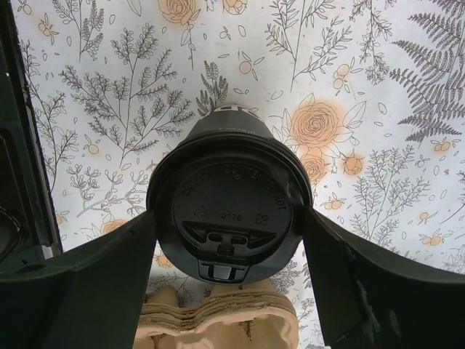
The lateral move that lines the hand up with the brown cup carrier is 2.0 centimeters to the right.
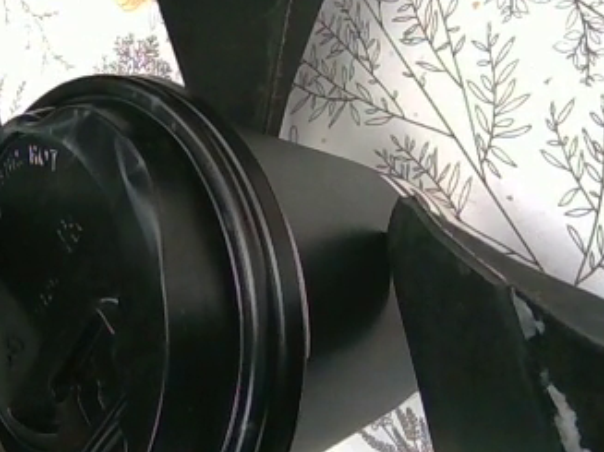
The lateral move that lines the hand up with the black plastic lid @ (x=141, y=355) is 0.7 centimeters to the left.
